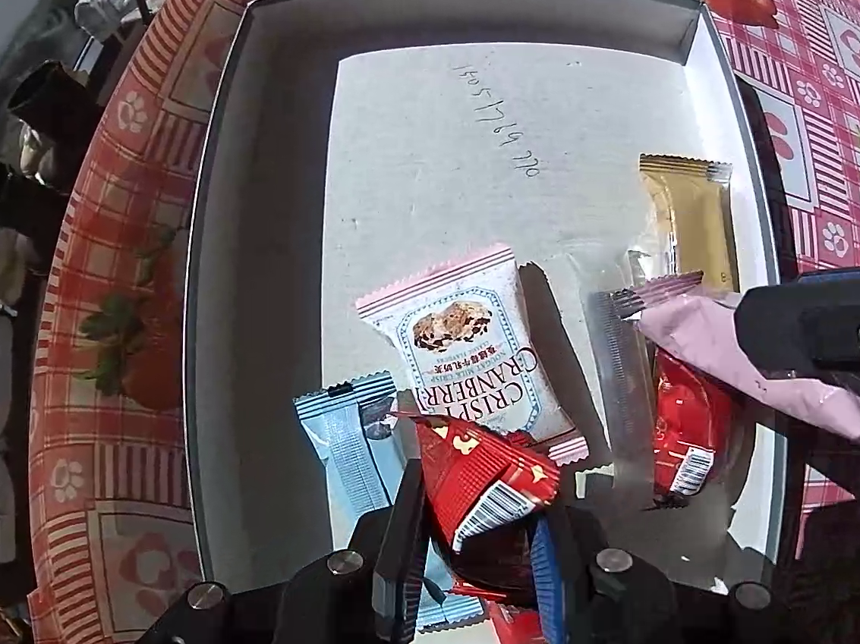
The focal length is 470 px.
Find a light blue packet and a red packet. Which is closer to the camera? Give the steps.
Light blue packet: at (350, 425), depth: about 15.7 cm
Red packet: at (485, 482), depth: about 10.3 cm
Comparison: 10.3 < 15.7
Closer to the camera: red packet
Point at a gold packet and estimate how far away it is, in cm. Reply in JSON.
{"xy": [687, 192], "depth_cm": 16.1}
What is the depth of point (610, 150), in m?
0.18
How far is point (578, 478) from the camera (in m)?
0.16
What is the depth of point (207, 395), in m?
0.15
